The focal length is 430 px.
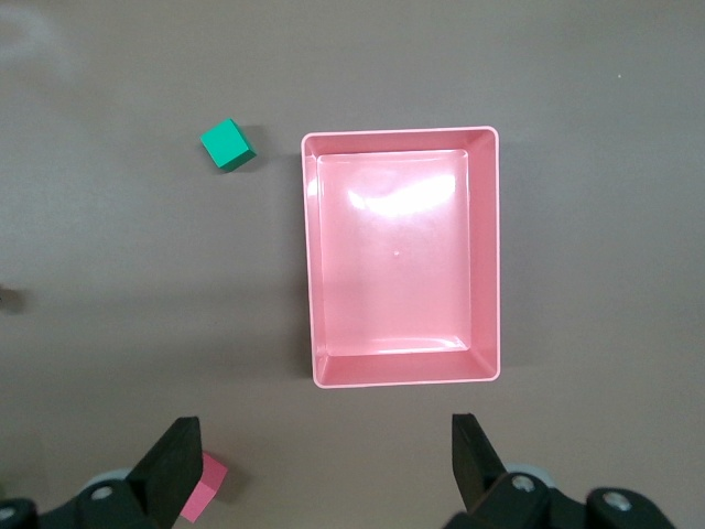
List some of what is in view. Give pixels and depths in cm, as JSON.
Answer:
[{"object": "pink bin", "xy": [485, 254], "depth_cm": 58.2}]

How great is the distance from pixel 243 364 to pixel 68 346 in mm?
268

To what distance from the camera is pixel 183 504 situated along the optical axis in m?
0.13

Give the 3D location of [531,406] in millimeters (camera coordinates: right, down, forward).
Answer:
(273, 216, 655)

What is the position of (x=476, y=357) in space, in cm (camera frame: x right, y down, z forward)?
(17.4, 13.1, 60.9)

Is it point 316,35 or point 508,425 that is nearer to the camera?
point 316,35

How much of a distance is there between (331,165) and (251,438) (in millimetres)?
433

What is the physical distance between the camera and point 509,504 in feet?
0.32

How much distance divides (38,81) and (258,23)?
324mm

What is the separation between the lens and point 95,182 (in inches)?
24.23

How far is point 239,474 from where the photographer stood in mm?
667

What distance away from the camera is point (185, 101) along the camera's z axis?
604mm

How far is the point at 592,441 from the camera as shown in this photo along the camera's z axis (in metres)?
0.66

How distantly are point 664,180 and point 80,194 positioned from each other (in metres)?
0.85

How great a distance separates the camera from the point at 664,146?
2.008 feet

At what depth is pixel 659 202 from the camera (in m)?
0.62

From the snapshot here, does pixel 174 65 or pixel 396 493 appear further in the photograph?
pixel 396 493
